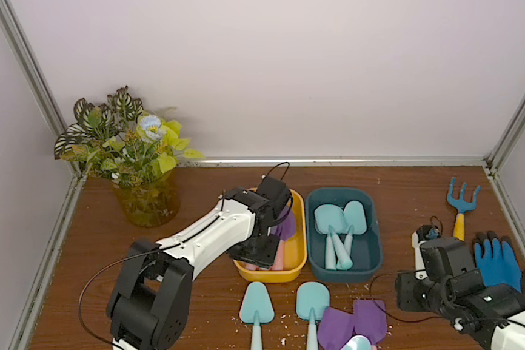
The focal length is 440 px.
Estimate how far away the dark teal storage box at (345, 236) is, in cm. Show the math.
Edge pixels: (345, 187), (345, 284)
True size ≈ 23.9 cm
Size in the image = 284 - 187 = 97 px
Distance = focal length · true size / size in the image = 440 · 23.9 / 97 = 108.4 cm
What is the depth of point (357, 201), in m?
1.094
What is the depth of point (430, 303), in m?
0.686
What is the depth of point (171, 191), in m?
1.153
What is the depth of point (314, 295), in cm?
95.1
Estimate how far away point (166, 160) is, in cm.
92.1
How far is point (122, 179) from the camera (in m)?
0.979
